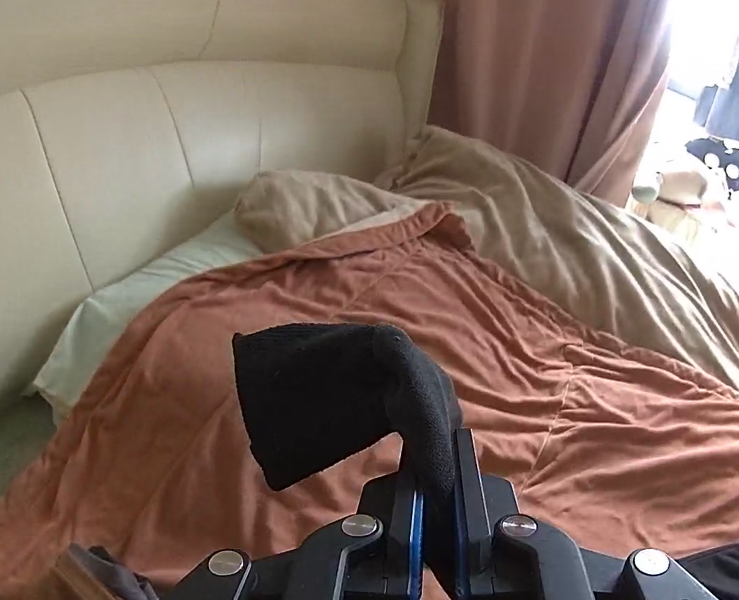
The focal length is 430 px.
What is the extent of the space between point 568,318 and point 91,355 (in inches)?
28.88

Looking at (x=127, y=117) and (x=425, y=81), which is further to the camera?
(x=425, y=81)

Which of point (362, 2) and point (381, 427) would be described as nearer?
point (381, 427)

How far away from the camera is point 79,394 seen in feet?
1.252

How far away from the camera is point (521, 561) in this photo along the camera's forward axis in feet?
0.205

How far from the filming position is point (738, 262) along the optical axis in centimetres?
103.9

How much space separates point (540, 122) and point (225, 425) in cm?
121.0

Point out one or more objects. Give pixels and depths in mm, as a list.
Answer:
- bed [570, 403]: 558 mm

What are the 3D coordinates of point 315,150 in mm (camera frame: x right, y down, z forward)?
(-128, -333, 924)

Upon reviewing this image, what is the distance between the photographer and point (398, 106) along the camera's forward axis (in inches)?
48.18

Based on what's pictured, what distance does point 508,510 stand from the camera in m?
0.078

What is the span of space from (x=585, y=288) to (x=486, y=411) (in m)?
0.365

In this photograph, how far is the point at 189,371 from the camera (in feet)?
1.347

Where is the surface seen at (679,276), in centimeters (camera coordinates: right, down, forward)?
(67.6, -6.4, 77.3)

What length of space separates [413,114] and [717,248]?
109.6 cm

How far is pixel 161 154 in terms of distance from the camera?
0.568m

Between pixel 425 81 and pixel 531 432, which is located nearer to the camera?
pixel 531 432

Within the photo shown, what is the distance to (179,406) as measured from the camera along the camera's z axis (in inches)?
15.53
